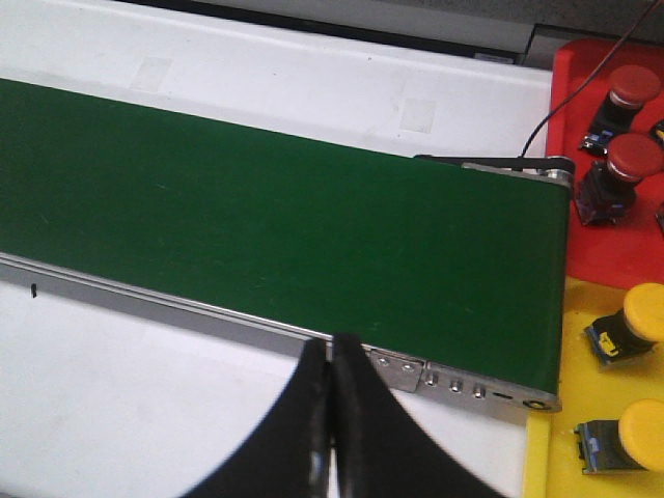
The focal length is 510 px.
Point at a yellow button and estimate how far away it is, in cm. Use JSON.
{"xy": [641, 420], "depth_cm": 27.8}
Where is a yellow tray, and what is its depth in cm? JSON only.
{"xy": [593, 393], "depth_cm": 35.9}
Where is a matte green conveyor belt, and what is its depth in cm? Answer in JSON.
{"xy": [432, 259], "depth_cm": 34.1}
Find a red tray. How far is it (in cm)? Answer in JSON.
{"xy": [620, 256], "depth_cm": 40.8}
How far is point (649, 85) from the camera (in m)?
0.396
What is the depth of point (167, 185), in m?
0.378
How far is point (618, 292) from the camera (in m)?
0.366
